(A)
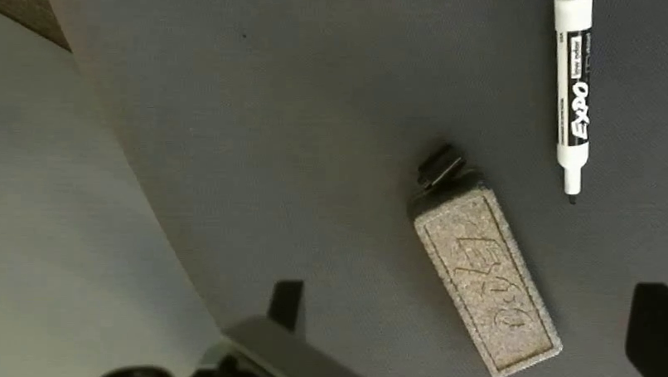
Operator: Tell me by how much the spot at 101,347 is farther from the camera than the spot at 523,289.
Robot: 18.5 cm
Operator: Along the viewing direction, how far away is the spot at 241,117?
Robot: 35.6 cm
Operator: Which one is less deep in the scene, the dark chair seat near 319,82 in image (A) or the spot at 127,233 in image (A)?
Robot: The dark chair seat near 319,82 in image (A)
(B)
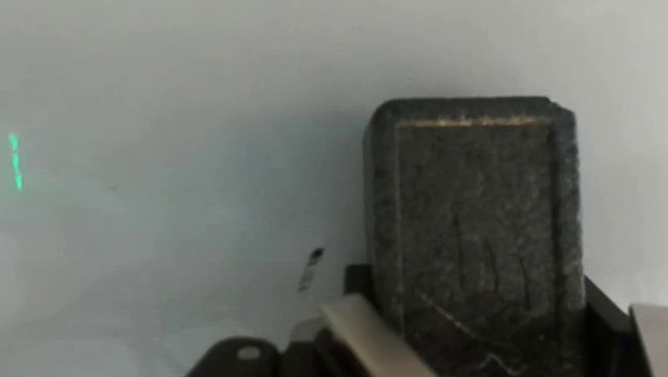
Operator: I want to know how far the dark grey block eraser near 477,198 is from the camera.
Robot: 13.9 cm
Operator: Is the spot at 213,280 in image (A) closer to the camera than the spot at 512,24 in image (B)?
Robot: Nope
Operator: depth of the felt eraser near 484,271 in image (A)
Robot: 35.3 cm
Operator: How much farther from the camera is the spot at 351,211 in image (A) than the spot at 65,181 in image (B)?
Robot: 20.2 cm
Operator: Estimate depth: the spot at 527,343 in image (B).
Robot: 13.5 cm
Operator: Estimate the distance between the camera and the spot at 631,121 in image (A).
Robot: 34.4 cm
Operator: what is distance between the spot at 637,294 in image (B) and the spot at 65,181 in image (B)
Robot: 16.7 cm
